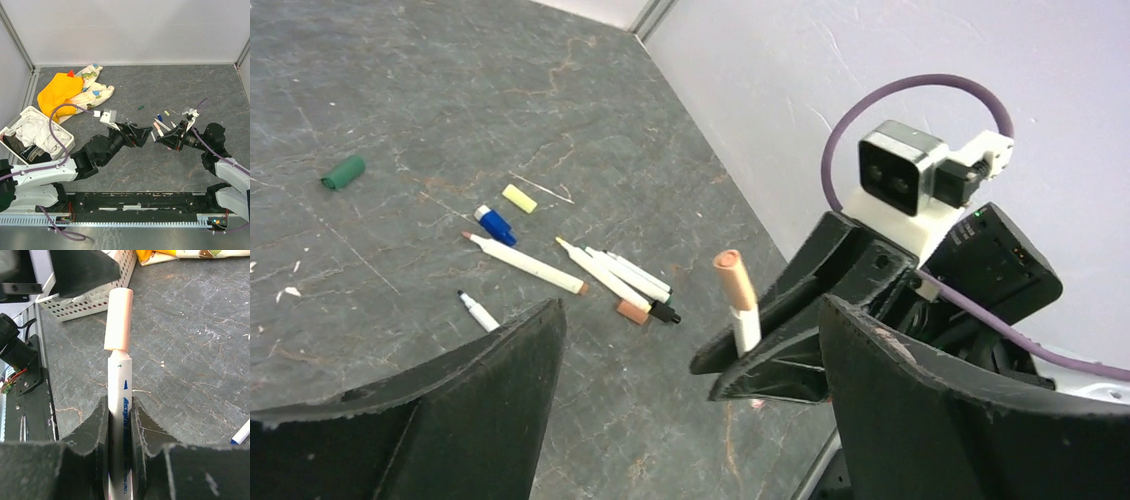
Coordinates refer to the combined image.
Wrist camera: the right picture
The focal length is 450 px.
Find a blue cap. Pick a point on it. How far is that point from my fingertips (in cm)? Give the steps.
Where the fingertips would meet: pixel (691, 308), depth ≈ 14.9 cm
Blue cap: pixel (495, 224), depth ≈ 37.3 cm
Ahead = object depth - fingertip depth = 37.3 - 14.9 = 22.4 cm
Right of the fingertips ≈ -16.6 cm
Down from the fingertips ≈ -4.0 cm
Total distance = √(ahead² + right² + down²) = √(22.4² + (-16.6)² + (-4.0)²) = 28.2 cm
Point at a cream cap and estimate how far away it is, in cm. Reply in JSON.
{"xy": [520, 197], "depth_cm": 40.9}
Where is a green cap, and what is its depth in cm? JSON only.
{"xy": [344, 172], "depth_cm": 31.4}
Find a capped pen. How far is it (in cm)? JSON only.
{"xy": [746, 325], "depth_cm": 21.8}
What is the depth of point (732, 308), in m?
0.211
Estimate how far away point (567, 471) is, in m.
0.316
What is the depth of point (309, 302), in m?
0.269
